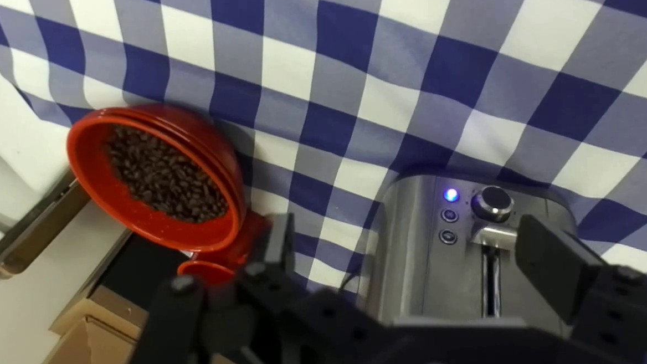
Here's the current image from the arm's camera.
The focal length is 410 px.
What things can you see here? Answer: Toaster, red container of dark beans, checked cloth, gripper
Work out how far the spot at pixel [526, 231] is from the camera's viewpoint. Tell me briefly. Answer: It's about 15.4 cm away.
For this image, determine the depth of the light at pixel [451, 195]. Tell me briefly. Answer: Estimated at 29.7 cm.
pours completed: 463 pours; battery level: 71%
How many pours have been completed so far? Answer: 463 pours
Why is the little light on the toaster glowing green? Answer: It's glowing blue, not green.
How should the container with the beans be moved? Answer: Keep it upright and move it slowly so the beans don't spill out.
